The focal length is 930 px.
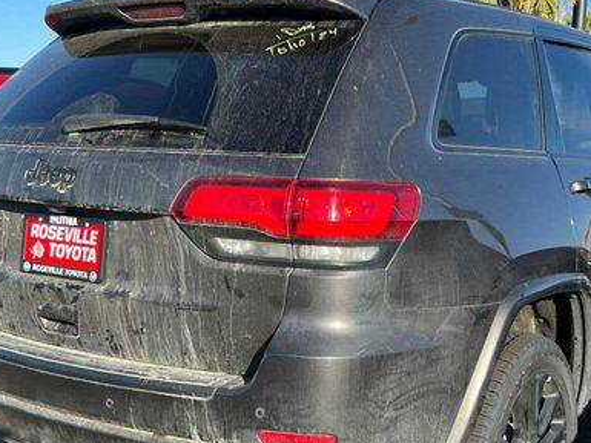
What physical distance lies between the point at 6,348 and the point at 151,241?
0.65m

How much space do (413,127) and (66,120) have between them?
1.07 m

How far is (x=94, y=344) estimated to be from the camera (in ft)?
8.85

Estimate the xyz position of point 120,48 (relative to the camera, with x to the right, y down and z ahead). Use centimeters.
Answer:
(-56, -56, 308)

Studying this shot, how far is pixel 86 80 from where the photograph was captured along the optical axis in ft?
10.1

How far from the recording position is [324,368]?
90.2 inches

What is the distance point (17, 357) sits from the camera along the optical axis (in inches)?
109

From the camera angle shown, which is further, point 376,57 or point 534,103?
point 534,103

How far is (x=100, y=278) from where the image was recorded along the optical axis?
106 inches

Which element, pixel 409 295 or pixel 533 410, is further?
pixel 533 410

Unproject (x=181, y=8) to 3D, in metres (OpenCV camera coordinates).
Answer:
(-0.34, -0.64, 2.86)

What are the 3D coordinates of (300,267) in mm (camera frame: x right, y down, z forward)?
(12, 116, 2340)

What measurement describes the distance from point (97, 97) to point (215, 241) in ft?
2.69

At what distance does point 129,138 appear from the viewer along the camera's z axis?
2708 mm

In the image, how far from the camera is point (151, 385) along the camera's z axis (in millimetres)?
2489

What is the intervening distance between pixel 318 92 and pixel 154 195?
0.52 metres

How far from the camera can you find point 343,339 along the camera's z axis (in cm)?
231

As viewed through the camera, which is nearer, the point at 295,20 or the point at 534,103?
the point at 295,20

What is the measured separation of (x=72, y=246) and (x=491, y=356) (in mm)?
1256

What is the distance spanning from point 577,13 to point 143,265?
9.66 metres

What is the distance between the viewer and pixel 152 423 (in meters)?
2.49
